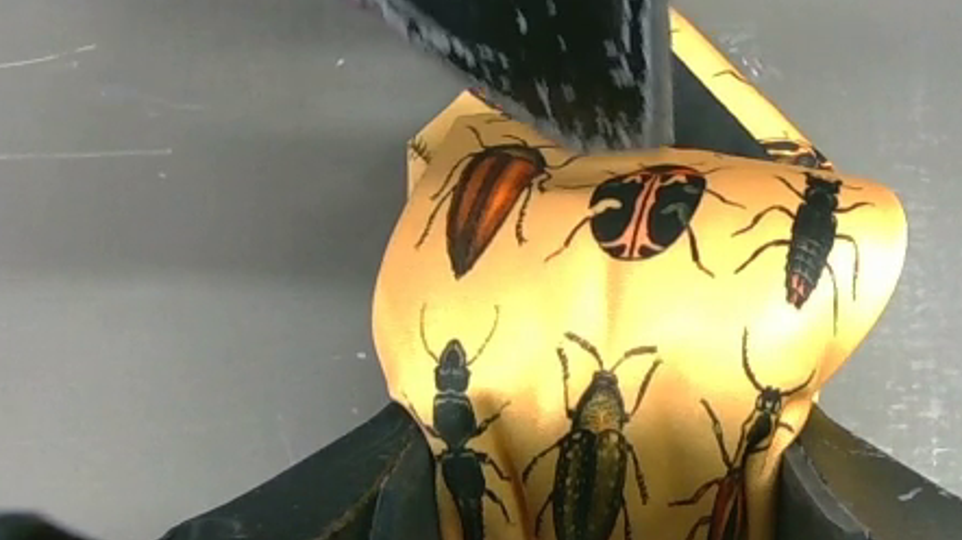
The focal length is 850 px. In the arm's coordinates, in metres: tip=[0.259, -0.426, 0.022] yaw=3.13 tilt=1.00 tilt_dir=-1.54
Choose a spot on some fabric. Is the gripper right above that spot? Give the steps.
Fabric: pixel (612, 336)
Where the gripper would land: (606, 372)
Offset right in the image: about 0.005 m
Offset up in the image: about 0.004 m
Image right, in the arm's axes = (cos(yaw), sin(yaw)) = (cos(3.13), sin(3.13)) = (-1.000, 0.012)
Image up, in the arm's axes = (-sin(yaw), cos(yaw)) = (-0.012, -1.000)
Move = offset right * image right + offset up * image up = 0.005 * (-1.000, 0.012) + 0.004 * (-0.012, -1.000) = (-0.005, -0.004) m
New position = tip + move = (0.259, -0.426) + (-0.005, -0.004) = (0.254, -0.430) m
Length of the move = sqrt((-0.005)^2 + (-0.004)^2) = 0.006 m
Lined up (within 0.02 m)? 0.006 < 0.02, so yes
